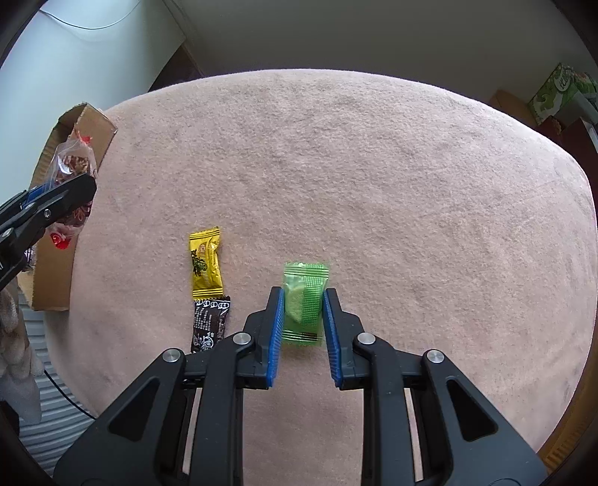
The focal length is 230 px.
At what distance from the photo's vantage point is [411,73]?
48.6cm

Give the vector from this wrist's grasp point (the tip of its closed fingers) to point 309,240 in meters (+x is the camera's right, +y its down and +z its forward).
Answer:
(0.004, -0.034, 0.012)

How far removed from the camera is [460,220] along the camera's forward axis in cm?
12.8

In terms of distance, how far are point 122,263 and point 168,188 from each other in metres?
0.08

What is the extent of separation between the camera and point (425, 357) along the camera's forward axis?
6.2 cm

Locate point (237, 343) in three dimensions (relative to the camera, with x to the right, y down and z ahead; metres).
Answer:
(-0.022, 0.037, 0.072)

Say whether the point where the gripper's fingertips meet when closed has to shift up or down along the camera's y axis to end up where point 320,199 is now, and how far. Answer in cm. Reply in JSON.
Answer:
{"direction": "up", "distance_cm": 6.0}

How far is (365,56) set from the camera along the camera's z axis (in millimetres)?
475

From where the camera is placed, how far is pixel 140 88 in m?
0.37

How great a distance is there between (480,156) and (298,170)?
0.15 metres

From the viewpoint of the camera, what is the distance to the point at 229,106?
0.561 ft

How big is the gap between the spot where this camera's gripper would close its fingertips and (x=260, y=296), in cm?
2.8

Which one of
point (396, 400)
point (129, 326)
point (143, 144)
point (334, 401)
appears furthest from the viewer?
point (143, 144)

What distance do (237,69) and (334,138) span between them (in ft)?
2.24

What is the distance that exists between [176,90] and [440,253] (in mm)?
290

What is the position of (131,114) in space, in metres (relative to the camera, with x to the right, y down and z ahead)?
(-0.208, -0.150, 0.198)

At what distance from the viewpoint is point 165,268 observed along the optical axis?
6.02 inches

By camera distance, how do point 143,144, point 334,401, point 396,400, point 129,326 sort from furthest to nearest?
point 143,144 > point 129,326 > point 334,401 > point 396,400

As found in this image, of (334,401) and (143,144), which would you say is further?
(143,144)

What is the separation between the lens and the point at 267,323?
0.09m

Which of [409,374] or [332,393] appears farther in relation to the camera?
[332,393]

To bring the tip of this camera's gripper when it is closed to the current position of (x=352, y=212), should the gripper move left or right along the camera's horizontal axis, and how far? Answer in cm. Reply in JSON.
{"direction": "right", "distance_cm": 3.1}

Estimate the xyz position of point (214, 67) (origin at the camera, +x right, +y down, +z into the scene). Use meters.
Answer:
(-0.283, -0.560, 0.572)

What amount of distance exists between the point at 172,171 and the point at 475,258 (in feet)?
0.79

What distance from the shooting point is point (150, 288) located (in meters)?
0.15

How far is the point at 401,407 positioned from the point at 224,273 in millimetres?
129

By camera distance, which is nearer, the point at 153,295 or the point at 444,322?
the point at 444,322
